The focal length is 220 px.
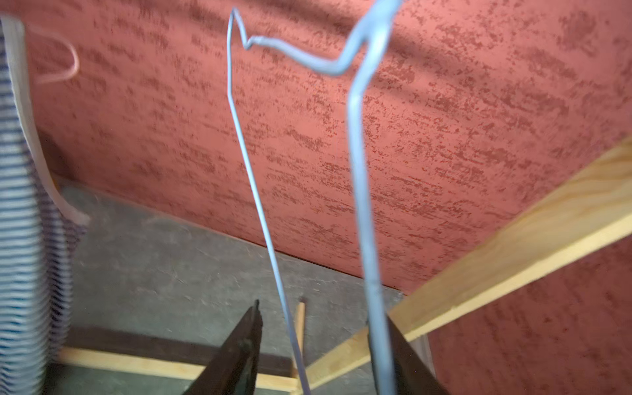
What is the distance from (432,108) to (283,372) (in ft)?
1.62

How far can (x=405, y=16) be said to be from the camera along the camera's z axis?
261 mm

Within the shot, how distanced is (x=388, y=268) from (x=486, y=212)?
0.25m

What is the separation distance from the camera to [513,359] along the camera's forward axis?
1.310 feet

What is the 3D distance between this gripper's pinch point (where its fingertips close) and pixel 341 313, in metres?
0.49

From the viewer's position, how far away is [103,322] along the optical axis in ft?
1.26

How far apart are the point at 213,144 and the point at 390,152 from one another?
321 mm

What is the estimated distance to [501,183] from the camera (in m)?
0.38

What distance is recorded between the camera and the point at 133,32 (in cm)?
31.9

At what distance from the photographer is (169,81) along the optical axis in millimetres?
355

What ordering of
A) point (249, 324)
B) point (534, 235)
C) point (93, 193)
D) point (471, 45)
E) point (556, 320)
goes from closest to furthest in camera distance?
point (249, 324)
point (534, 235)
point (471, 45)
point (556, 320)
point (93, 193)

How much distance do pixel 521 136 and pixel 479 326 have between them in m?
0.38

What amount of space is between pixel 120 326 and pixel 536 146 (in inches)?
28.92

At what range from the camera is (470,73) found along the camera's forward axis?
0.29 meters

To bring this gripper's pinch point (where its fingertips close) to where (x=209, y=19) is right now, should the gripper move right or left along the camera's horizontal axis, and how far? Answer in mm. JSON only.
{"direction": "left", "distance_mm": 136}

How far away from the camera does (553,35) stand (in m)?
0.25

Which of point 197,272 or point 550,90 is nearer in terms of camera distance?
point 550,90

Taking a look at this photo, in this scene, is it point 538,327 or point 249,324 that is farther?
point 538,327

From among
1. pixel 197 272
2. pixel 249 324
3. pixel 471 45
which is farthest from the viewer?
pixel 197 272

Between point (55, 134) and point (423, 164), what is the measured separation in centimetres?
74.5

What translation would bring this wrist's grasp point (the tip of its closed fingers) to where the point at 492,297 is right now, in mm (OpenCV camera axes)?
(96, 1, 23)

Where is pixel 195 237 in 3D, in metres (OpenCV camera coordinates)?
(-0.285, 0.100, 0.539)

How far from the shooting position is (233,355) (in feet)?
0.23

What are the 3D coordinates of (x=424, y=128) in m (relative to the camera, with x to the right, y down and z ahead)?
(0.172, -0.093, 0.339)

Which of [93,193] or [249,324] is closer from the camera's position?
[249,324]

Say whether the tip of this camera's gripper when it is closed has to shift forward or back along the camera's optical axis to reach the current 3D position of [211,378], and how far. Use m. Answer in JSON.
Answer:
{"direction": "back", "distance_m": 0.035}

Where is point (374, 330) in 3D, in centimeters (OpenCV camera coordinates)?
(2.1, 4.4, 7.6)
